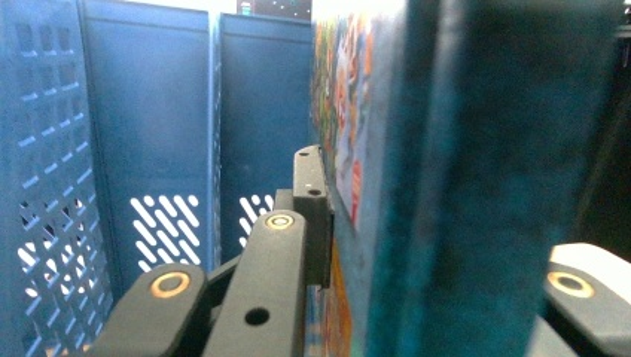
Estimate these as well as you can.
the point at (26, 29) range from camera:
0.144 meters.
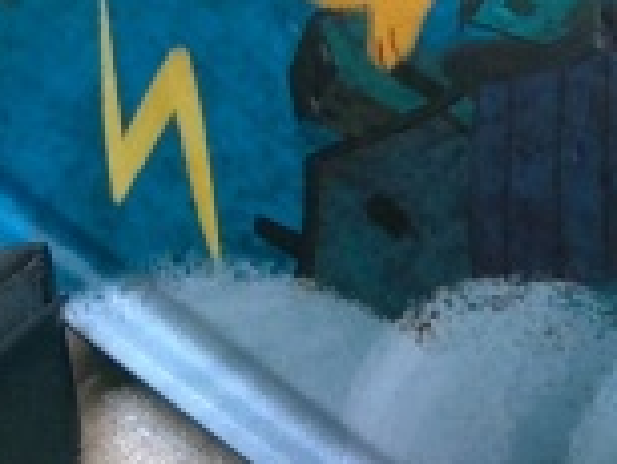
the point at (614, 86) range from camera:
0.070 meters.
